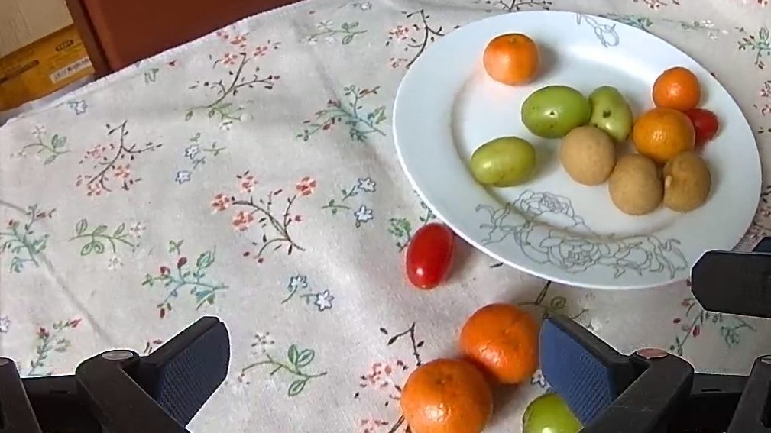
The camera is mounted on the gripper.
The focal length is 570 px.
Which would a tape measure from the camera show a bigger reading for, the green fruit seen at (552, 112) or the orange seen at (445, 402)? the green fruit
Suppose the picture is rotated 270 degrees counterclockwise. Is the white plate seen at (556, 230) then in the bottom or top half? bottom
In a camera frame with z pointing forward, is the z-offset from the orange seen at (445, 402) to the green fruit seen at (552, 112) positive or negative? positive
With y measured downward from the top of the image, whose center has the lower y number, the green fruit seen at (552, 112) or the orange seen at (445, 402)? the green fruit
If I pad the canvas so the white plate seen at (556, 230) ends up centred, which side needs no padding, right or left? left
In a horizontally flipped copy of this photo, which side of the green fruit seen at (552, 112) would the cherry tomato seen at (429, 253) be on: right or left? right
